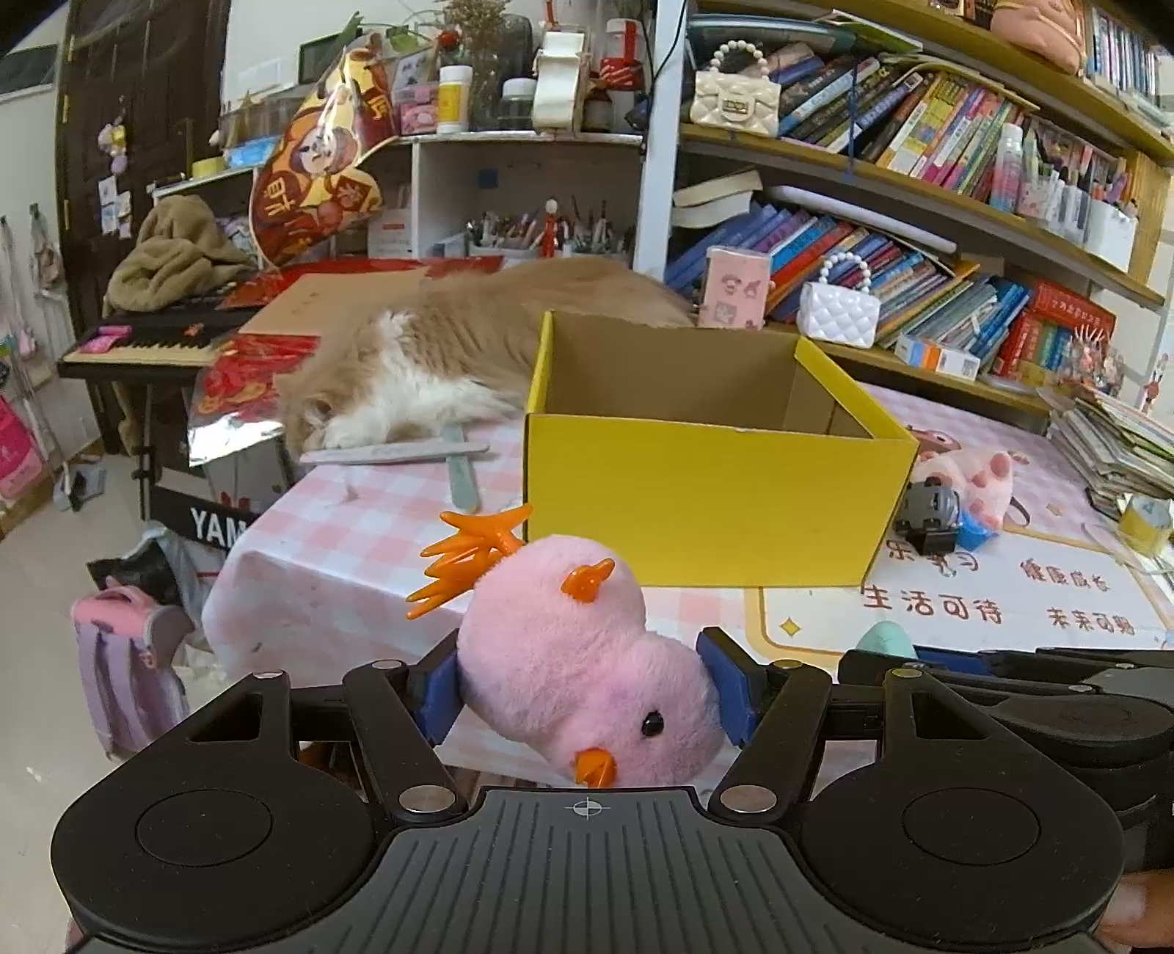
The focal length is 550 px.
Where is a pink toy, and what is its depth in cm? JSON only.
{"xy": [564, 671], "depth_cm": 11.1}
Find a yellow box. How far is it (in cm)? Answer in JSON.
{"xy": [715, 455], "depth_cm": 30.1}
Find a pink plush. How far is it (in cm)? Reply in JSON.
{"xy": [980, 475], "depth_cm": 40.3}
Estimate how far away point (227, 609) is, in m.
0.367
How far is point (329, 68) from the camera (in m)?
0.645
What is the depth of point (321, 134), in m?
0.678
